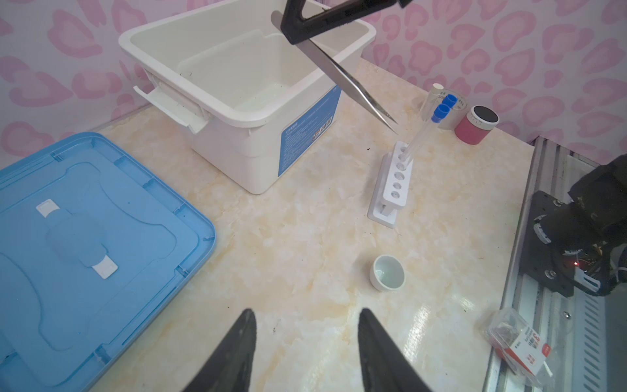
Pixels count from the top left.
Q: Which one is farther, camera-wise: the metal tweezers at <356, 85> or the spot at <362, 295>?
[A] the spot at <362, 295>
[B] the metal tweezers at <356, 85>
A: A
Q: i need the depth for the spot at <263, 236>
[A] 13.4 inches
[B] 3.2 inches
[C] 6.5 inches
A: A
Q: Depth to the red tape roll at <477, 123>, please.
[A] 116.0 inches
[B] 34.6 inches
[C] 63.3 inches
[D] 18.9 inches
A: D
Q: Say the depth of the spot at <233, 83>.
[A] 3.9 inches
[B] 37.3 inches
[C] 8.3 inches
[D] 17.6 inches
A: D
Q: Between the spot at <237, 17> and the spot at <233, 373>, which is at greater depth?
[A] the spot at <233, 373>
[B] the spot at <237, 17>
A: B
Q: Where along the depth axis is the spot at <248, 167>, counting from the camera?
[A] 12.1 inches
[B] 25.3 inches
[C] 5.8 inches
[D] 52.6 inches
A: A
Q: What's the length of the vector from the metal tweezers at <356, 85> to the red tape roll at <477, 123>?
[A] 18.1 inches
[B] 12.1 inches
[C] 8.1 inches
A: A
